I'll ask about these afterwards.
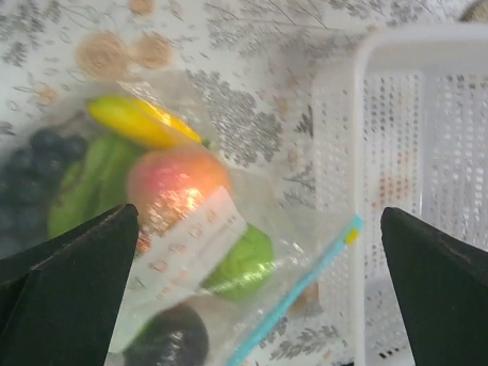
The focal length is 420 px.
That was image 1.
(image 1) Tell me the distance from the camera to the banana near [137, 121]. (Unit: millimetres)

295 millimetres

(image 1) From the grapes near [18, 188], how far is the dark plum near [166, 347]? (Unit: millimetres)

145 millimetres

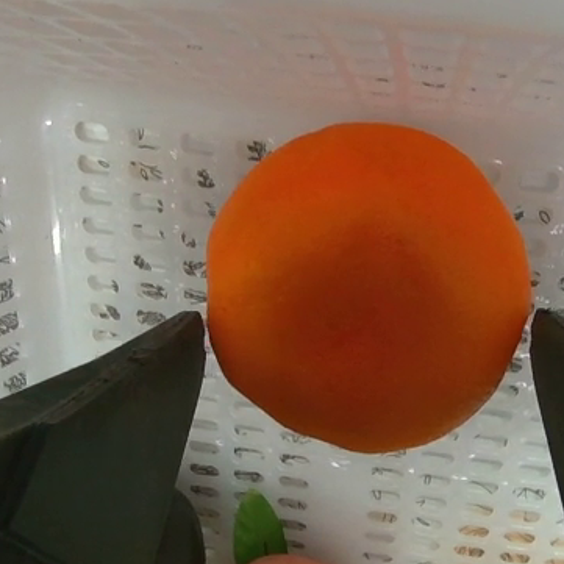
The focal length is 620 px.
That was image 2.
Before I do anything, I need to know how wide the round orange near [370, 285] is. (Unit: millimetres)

71 millimetres

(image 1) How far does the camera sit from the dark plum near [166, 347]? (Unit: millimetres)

289 millimetres

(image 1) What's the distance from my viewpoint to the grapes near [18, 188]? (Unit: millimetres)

262 millimetres

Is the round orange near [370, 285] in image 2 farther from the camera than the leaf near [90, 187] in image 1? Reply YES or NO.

NO

